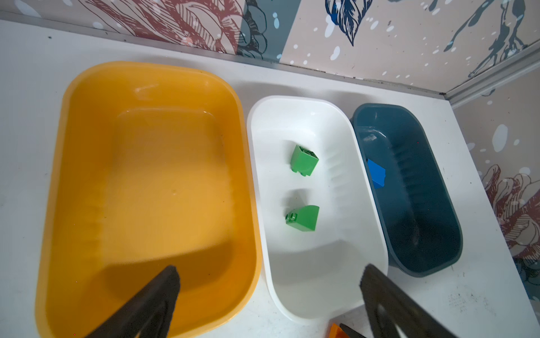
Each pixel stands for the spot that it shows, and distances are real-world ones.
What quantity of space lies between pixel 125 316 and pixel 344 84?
45.5 centimetres

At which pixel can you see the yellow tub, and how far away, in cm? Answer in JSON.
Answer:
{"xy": [146, 175], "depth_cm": 22.8}

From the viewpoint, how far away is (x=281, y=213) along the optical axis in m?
0.27

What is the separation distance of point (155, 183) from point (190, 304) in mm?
129

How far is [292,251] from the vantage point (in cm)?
26.2

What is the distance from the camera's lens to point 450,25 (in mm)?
372

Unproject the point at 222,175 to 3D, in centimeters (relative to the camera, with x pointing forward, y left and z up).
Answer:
(25.8, 6.4, -1.3)

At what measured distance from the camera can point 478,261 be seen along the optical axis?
0.39 metres

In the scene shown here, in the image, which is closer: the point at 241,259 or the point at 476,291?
the point at 241,259

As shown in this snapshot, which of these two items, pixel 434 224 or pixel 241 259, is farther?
pixel 434 224

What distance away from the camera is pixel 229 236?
0.24 meters

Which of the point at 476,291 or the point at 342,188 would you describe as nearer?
the point at 342,188

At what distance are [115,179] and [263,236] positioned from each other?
0.585 ft

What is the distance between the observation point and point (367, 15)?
13.14 inches

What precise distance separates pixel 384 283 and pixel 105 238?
0.25 m

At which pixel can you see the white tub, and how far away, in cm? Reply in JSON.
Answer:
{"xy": [321, 278], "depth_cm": 26.4}

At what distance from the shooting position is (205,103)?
0.853 ft

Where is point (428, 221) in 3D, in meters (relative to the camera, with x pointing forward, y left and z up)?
(0.334, -0.281, -0.094)

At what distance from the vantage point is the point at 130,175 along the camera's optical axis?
0.728ft
